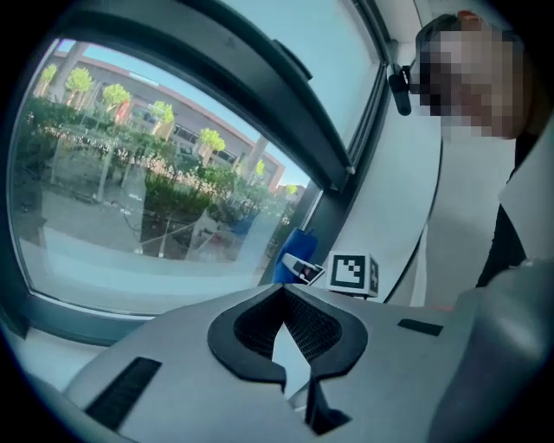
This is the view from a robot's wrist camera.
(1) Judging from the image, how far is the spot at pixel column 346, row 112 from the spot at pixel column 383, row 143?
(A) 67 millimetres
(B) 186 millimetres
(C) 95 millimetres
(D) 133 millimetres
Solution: (B) 186 millimetres
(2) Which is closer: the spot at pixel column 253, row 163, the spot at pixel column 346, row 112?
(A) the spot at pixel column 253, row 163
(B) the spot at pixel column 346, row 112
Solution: (A) the spot at pixel column 253, row 163
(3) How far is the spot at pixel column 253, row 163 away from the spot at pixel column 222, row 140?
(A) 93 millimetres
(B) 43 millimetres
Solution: (A) 93 millimetres
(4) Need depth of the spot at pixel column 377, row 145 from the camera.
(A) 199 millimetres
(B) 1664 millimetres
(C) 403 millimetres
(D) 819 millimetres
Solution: (C) 403 millimetres
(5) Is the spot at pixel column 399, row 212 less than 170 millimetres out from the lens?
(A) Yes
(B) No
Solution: (B) No
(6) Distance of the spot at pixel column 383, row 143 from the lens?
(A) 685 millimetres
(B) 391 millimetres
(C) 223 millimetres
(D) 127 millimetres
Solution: (B) 391 millimetres
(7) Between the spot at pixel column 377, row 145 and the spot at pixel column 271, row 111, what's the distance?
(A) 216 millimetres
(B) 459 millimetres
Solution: (B) 459 millimetres
